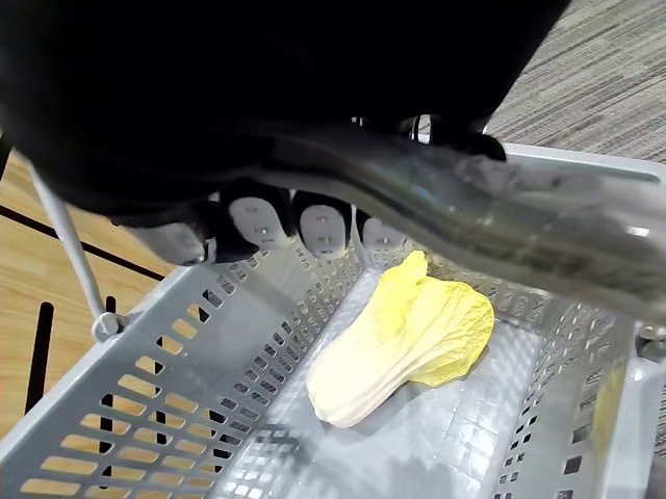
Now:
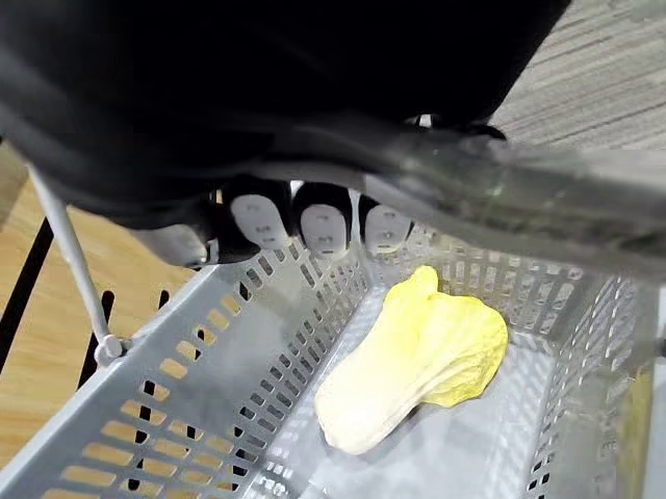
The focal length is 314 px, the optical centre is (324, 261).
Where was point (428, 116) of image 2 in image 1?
on the gripper
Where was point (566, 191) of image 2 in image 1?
on the gripper
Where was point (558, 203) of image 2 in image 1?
on the gripper
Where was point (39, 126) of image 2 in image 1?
on the gripper
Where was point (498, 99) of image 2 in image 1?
on the gripper
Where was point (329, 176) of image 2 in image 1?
on the gripper
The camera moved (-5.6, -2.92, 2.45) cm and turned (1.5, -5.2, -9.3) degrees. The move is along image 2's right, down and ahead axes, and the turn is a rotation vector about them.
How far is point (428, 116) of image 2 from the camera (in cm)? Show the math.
Match in image 1: it moves with the camera, so can't triangulate
Depth ≈ 6.7 cm
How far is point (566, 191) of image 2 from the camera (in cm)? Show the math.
Match in image 1: it moves with the camera, so can't triangulate
Depth ≈ 5.0 cm
